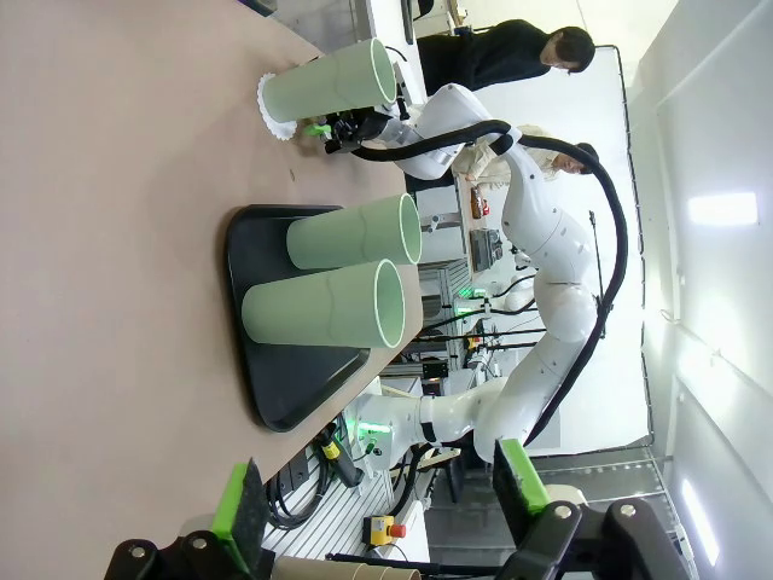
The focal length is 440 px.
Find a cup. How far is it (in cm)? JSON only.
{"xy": [379, 230], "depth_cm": 47.9}
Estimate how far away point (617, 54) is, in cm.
319.3
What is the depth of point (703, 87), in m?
2.82
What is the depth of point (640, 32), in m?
3.41
